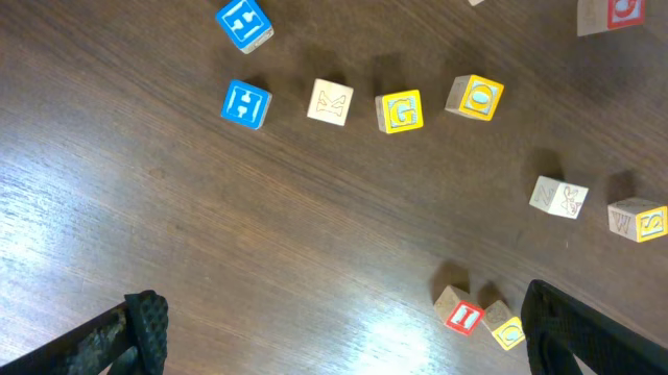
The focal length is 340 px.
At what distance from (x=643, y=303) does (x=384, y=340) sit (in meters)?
0.296

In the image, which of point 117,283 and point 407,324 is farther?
point 407,324

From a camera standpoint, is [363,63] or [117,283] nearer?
[363,63]

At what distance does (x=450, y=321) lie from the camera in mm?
327

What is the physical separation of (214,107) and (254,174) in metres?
0.066

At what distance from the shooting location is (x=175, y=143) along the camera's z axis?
0.960ft

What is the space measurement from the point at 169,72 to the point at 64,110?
0.094 m

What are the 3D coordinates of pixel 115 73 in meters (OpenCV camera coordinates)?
(-0.180, -0.094, 0.275)

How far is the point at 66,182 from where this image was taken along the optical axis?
29.3 cm

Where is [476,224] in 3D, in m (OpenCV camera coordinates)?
(0.140, 0.036, 0.336)

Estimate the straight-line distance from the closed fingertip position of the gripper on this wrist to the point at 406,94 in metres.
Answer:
0.212

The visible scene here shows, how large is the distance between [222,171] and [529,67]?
0.955ft

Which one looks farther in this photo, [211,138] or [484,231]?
[484,231]

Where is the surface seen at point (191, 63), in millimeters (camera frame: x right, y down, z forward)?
(-119, -104, 279)

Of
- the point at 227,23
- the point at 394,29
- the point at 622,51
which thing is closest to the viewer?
the point at 227,23

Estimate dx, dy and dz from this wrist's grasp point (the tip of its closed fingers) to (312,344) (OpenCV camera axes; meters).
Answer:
(-0.023, 0.130, 0.259)

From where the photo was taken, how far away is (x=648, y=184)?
0.342 metres

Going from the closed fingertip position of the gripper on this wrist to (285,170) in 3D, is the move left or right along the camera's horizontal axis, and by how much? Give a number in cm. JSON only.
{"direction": "left", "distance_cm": 4.4}

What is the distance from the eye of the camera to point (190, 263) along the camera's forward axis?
0.321 metres

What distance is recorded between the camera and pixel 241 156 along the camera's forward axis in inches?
11.83

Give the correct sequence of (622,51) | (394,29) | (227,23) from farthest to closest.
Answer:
(622,51)
(394,29)
(227,23)

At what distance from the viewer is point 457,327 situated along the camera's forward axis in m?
0.329

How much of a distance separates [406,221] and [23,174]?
1.122 feet

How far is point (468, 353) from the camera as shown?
374mm

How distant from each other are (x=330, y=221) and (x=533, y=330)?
0.245 m

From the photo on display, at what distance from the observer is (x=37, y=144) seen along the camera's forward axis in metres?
0.283

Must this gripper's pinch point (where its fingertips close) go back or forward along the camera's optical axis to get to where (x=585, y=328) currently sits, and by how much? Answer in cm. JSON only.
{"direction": "back", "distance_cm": 2.7}
